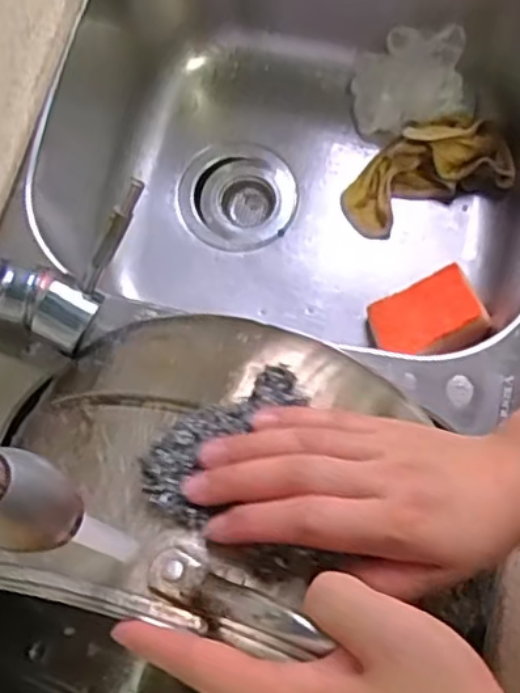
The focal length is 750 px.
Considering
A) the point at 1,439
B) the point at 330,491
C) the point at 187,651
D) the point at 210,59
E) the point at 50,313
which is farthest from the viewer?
the point at 210,59

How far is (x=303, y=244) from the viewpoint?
2.321 feet

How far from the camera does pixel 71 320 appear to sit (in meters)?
0.459

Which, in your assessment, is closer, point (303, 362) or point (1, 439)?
point (303, 362)

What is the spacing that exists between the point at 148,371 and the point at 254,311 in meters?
0.302

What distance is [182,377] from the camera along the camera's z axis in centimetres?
38.9

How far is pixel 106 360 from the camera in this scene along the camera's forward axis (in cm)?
42.3

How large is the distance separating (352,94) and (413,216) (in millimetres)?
143

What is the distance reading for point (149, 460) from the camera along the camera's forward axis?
1.135ft

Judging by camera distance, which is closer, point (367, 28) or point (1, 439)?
point (1, 439)

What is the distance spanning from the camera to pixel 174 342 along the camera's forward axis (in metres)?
0.412

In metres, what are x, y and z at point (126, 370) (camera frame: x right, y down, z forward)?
(-0.070, 0.013, 0.404)

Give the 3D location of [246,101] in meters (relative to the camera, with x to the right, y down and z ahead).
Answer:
(-0.012, -0.243, 0.754)

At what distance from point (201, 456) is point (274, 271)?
38.4 cm

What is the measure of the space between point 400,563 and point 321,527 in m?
0.040

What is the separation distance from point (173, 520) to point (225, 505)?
2.7cm

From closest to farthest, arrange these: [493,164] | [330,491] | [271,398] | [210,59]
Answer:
[330,491], [271,398], [493,164], [210,59]

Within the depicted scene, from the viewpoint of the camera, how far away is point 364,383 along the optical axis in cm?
42.9

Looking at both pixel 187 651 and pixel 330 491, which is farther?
pixel 330 491

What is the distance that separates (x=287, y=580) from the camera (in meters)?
0.326

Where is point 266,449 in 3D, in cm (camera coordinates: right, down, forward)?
(0.3, 4.6, 33.4)

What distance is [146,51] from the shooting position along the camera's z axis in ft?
2.361

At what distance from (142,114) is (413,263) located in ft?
1.022
